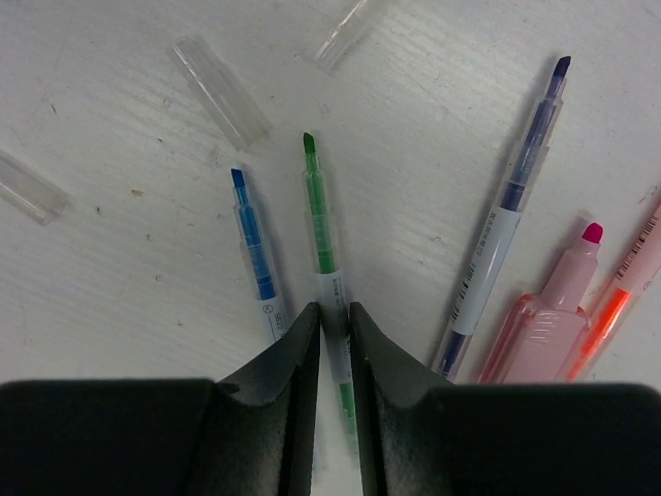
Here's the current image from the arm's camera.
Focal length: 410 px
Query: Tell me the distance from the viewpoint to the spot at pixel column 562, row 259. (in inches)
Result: 5.6
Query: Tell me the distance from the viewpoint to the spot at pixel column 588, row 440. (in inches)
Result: 1.2
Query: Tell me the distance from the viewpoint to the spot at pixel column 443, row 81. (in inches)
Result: 4.7
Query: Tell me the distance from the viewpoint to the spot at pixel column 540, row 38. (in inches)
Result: 4.5
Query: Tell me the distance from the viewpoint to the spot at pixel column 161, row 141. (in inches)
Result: 5.0
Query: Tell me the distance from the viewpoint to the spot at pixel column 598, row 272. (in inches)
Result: 5.7
